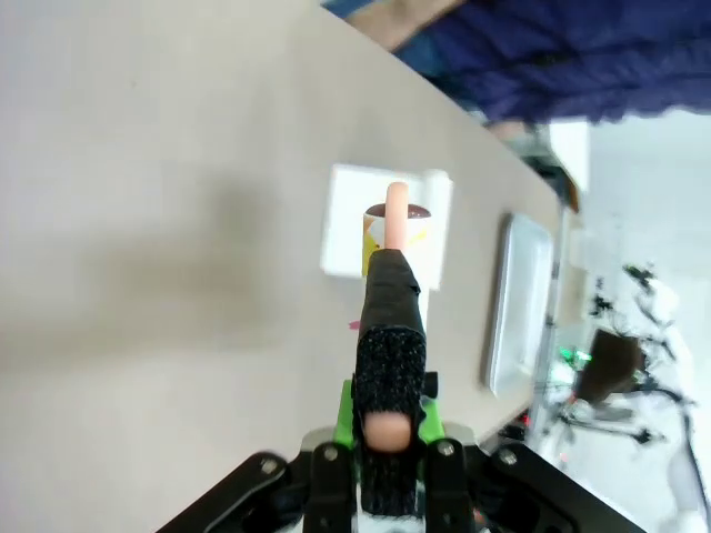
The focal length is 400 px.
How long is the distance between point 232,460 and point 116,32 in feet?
1.146

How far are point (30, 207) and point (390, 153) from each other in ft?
1.095

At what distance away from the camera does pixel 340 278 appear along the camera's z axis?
37.8cm

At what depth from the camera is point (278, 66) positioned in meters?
0.302

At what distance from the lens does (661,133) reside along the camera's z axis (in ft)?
8.282

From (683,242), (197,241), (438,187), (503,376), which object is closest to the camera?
(197,241)

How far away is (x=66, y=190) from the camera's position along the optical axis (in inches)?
8.14

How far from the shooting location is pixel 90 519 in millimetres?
214

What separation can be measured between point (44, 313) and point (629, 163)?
380.7 centimetres

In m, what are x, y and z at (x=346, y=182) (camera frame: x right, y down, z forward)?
(-0.001, -0.086, 0.368)

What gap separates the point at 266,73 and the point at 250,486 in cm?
30.2

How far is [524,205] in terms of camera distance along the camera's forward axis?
728 mm

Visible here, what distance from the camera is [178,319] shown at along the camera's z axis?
27.4cm

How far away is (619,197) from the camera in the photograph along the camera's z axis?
290.0 cm

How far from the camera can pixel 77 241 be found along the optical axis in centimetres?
21.7

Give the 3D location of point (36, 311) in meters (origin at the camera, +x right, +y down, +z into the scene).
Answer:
(-0.193, 0.022, 0.197)

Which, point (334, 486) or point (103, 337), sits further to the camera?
point (103, 337)

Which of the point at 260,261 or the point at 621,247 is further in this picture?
the point at 621,247

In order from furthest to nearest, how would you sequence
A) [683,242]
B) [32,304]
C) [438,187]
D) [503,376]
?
[683,242] → [503,376] → [438,187] → [32,304]

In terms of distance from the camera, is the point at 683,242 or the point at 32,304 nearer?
the point at 32,304

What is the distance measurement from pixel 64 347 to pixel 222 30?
10.09 inches

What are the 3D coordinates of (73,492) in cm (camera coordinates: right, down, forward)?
(-19.2, 15.3, 20.7)

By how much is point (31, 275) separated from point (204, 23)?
218 millimetres
